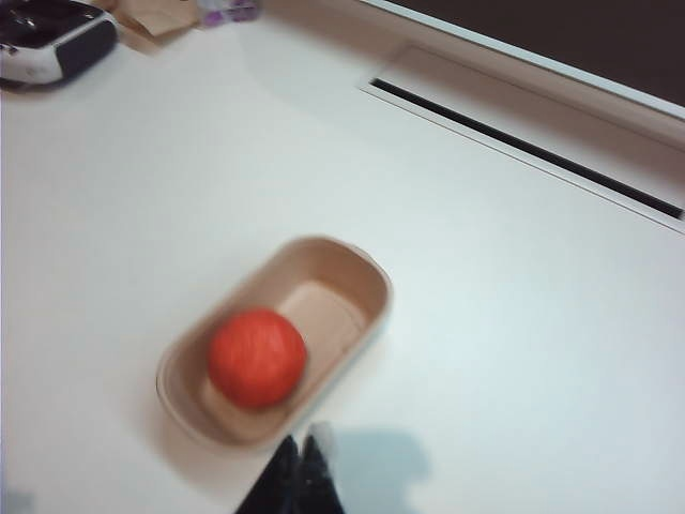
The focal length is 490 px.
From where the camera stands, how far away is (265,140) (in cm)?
55.3

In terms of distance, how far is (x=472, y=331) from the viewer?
15.74 inches

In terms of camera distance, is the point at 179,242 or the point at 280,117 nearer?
the point at 179,242

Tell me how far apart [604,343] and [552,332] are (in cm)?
3.9

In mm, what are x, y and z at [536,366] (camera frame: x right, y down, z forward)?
(147, 87, 381)

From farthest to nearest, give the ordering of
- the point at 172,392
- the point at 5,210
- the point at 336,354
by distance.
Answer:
1. the point at 5,210
2. the point at 336,354
3. the point at 172,392

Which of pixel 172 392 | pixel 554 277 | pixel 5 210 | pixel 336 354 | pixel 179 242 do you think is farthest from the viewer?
pixel 5 210

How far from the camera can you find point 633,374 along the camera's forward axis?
0.37 m

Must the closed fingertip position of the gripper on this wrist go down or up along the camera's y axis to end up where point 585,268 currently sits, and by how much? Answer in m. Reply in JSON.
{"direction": "up", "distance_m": 0.026}

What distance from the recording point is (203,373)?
361mm

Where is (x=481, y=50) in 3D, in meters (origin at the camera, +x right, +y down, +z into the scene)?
(0.164, -0.253, 0.606)

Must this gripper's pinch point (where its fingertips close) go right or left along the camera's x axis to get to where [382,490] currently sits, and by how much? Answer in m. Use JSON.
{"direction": "right", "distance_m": 0.033}

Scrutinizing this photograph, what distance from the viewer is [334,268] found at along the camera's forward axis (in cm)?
39.4

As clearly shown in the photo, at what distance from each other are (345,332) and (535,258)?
0.18m

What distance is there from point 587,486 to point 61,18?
2.463ft

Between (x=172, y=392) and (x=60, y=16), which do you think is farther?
(x=60, y=16)

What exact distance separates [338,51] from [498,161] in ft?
0.93

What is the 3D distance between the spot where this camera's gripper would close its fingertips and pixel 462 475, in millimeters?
289

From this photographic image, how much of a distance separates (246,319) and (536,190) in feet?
1.03

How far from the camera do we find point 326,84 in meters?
0.61

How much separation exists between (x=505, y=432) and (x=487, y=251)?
0.521 ft

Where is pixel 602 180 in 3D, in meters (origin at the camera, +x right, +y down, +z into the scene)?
(0.251, -0.074, 0.484)

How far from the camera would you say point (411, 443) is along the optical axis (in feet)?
1.17

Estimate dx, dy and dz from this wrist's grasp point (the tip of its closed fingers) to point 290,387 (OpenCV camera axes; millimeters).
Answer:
(-30, 50, 228)

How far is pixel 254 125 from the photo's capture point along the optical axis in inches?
22.47

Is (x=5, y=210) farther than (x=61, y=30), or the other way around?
(x=61, y=30)

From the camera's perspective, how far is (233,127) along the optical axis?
57.0 cm
